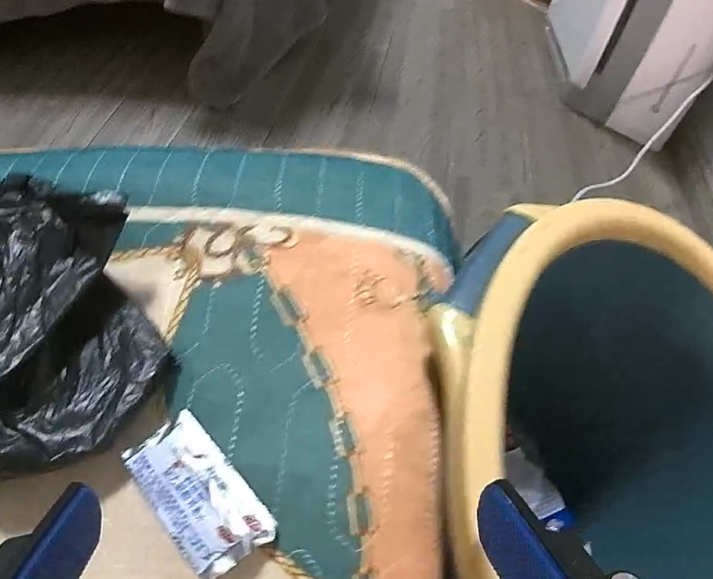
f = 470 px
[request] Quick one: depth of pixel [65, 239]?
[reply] 16.1 centimetres
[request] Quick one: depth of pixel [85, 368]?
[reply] 15.1 centimetres
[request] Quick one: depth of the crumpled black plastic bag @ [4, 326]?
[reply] 13.9 centimetres
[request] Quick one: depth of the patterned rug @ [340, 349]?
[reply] 18.2 centimetres
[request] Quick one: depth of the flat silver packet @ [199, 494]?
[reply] 13.6 centimetres
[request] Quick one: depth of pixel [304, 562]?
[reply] 13.6 centimetres
